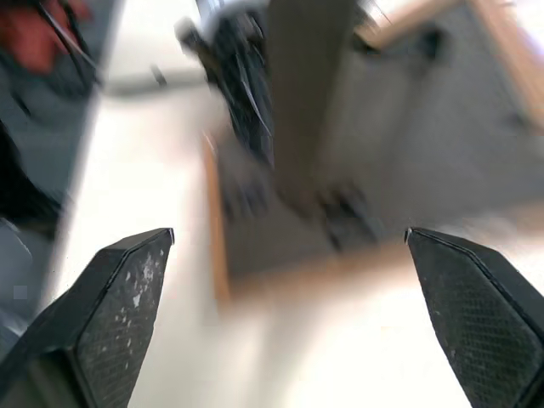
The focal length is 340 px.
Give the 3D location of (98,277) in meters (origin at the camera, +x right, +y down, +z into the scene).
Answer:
(-0.034, 0.015, 0.066)

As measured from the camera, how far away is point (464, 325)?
0.074 m

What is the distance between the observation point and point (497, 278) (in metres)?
0.066

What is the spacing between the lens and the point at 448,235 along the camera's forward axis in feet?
0.286

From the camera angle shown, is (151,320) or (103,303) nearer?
(103,303)

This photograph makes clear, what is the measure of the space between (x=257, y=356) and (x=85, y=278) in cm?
13.5

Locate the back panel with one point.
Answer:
(382,152)

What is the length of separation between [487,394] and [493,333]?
0.013m

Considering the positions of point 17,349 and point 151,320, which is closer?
point 17,349

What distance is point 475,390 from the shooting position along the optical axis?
70 mm

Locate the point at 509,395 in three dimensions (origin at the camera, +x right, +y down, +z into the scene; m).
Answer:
(0.045, 0.036, 0.062)

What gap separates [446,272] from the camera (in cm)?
8.2

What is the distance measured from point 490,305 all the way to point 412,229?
0.130 feet

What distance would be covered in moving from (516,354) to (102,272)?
79 millimetres

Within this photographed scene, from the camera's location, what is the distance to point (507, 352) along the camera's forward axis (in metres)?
0.061

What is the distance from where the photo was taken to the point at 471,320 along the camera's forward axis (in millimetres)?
71

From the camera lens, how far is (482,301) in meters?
0.068
